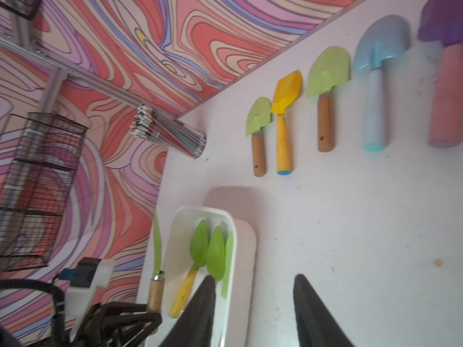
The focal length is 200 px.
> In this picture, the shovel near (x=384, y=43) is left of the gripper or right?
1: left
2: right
2
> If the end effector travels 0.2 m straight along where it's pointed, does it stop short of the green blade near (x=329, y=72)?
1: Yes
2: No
1
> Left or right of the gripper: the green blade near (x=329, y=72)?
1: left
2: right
2
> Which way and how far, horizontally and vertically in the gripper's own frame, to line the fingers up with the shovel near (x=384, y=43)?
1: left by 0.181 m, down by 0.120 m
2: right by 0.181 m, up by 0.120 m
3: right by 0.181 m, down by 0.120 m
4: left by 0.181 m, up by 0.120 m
2
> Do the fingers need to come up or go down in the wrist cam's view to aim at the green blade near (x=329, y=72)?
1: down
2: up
2
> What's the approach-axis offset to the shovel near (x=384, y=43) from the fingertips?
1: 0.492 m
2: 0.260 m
2
